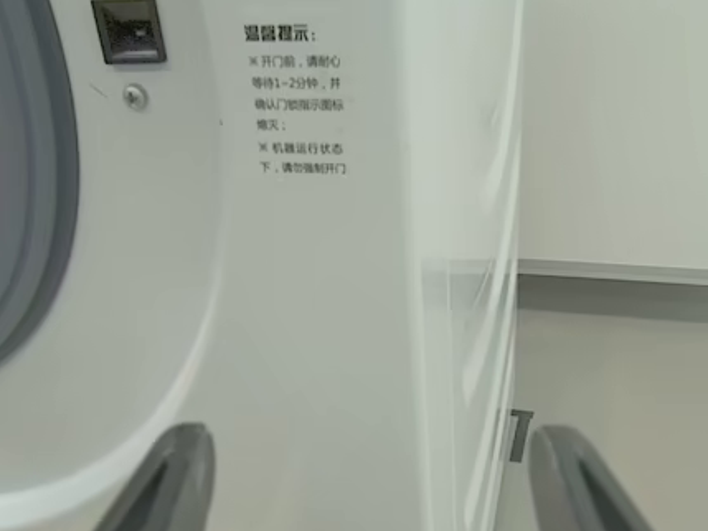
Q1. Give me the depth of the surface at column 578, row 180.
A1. approx. 85.5 centimeters

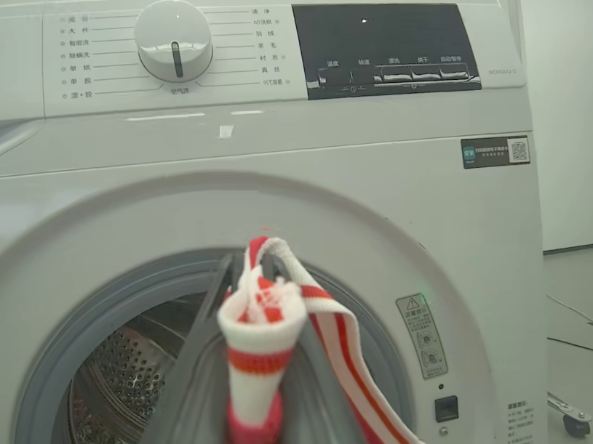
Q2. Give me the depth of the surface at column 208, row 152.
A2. approx. 24.5 centimeters

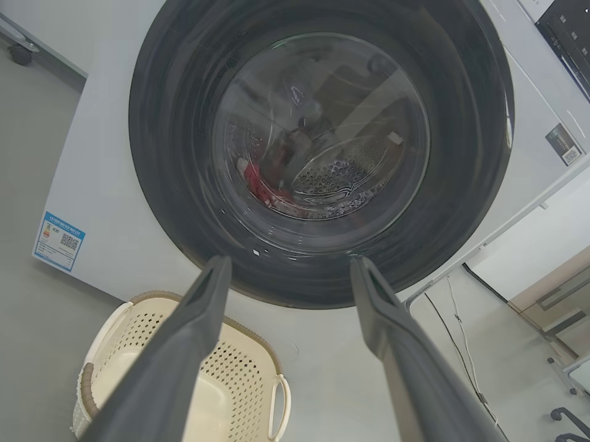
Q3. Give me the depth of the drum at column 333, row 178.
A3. approx. 46.8 centimeters

